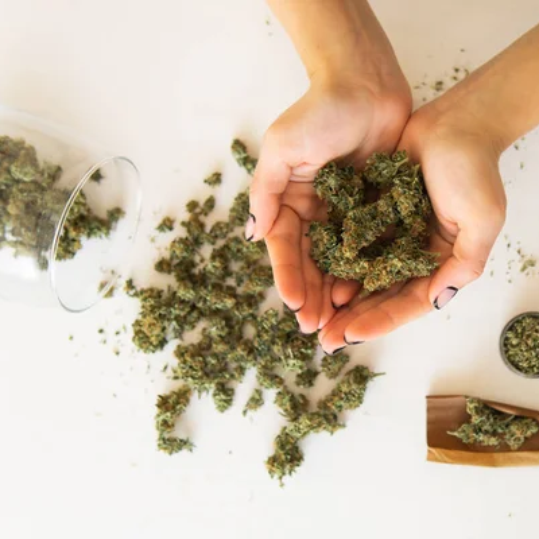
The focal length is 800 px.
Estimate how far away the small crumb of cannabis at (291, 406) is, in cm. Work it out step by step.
Endpoints: (281, 388), (300, 415)
Physical span: about 2.6 cm
Span in the image = sqrt((300 - 281)^2 + (415 - 388)^2) = 33 px
Distance = focal length * physical span / span in the image = 800 * 2.6 / 33 = 63.0 cm
